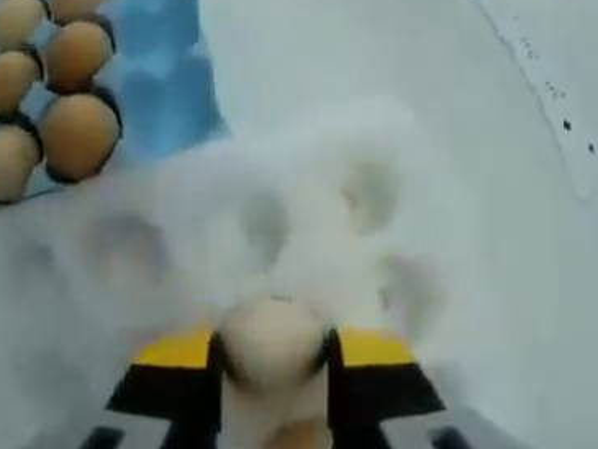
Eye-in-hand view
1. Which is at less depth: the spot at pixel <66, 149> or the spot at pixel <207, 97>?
the spot at pixel <66, 149>
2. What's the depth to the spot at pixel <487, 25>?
8 inches
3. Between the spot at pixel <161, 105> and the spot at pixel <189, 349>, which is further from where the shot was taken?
the spot at pixel <161, 105>
